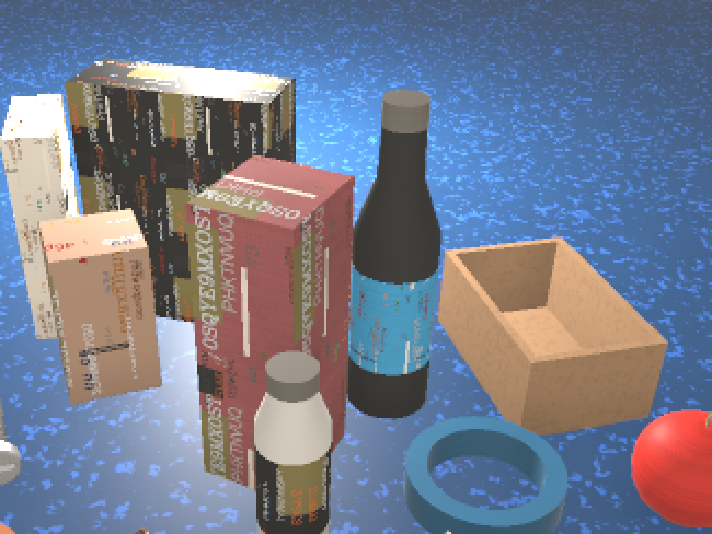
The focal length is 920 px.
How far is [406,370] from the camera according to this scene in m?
0.645

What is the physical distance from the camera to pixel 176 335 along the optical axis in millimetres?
746

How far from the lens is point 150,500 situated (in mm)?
582

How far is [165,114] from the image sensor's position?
67.4cm

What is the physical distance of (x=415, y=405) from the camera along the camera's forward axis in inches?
26.30

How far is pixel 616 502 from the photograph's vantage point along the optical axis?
0.600 metres

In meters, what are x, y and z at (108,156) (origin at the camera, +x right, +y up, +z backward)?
(-0.192, 0.085, -0.703)

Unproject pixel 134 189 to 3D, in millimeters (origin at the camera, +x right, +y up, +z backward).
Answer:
(-174, 60, -712)

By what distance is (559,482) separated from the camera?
1.900 ft

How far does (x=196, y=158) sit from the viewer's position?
686 mm

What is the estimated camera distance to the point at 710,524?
0.559 m
